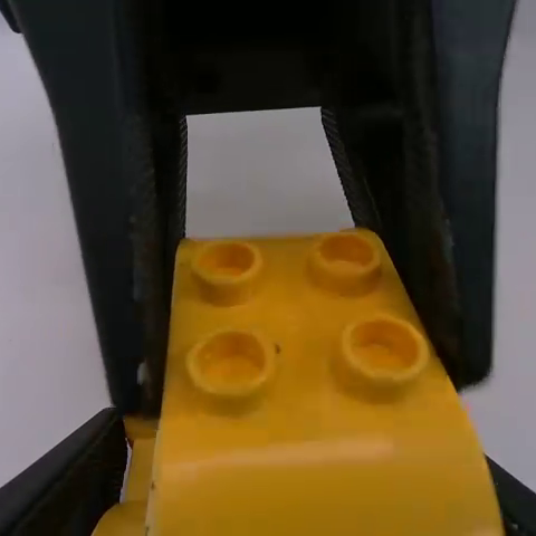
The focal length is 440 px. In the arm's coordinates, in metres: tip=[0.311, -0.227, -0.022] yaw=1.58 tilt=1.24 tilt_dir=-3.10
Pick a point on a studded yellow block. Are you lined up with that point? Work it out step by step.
Studded yellow block: at (307, 369)
Spot straight below the gripper: (261, 430)
Error right in the image ≈ 0.010 m
Error up in the image ≈ -0.014 m (as if seen from straight overhead; perspective puts the point's pixel above the landing spot)
Image right, in the arm's axes = (cos(yaw), sin(yaw)) = (cos(1.58), sin(1.58)) = (-0.009, 1.000)
Image up, in the arm's axes = (-sin(yaw), cos(yaw)) = (-1.000, -0.009)
Move = error right × image right + error up × image up = 0.010 × (-0.009, 1.000) + (-0.014) × (-1.000, -0.009) = (0.014, 0.010) m
Goal = tip + move = (0.311, -0.227) + (0.014, 0.010) = (0.325, -0.217) m
Length of the move = √(0.014² + 0.010²) = 0.017 m
Lined up (within 0.02 m)? 0.017 < 0.02, so yes
